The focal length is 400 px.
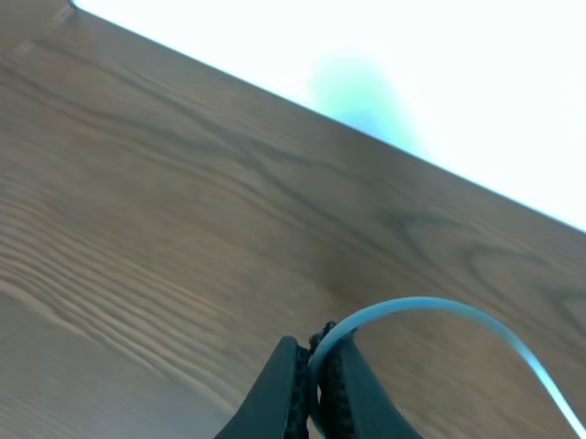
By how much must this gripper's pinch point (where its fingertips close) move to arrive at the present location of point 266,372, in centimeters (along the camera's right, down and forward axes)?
(-0.9, -0.5, -2.1)

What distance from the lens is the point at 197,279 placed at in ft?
1.340

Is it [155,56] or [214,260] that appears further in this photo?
[155,56]

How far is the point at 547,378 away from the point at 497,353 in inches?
2.12

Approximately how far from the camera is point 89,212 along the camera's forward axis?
0.431 meters

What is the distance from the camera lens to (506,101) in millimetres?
377

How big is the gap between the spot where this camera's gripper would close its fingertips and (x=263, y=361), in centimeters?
30.4

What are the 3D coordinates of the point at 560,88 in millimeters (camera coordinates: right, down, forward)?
(241, -118, 340)

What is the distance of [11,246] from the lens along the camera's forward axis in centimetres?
41.0

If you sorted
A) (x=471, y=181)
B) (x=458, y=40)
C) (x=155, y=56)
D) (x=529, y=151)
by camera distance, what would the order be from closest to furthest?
(x=458, y=40) < (x=529, y=151) < (x=471, y=181) < (x=155, y=56)

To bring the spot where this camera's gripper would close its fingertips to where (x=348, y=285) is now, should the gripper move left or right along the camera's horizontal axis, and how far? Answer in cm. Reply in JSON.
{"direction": "right", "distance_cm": 5.5}

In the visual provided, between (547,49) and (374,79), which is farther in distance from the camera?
(374,79)

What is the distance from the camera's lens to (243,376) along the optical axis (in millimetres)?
372

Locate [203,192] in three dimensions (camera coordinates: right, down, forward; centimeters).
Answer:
(-10.0, -3.1, 45.2)

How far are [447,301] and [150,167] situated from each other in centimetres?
35.9

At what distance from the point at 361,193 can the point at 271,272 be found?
0.144 metres

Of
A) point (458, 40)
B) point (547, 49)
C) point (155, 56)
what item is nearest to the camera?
point (547, 49)

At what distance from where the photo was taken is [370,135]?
505mm

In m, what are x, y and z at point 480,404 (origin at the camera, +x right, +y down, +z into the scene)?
(0.183, 0.181, 0.375)

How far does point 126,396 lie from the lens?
359mm

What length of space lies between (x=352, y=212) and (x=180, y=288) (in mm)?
203

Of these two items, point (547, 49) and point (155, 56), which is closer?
point (547, 49)

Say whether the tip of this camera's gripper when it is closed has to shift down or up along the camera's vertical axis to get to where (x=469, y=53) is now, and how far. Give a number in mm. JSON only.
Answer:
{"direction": "up", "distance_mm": 188}

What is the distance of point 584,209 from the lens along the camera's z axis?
43.8 centimetres

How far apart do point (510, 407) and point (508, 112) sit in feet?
0.965

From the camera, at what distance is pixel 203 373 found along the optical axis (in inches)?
14.62

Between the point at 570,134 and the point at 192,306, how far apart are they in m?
0.409
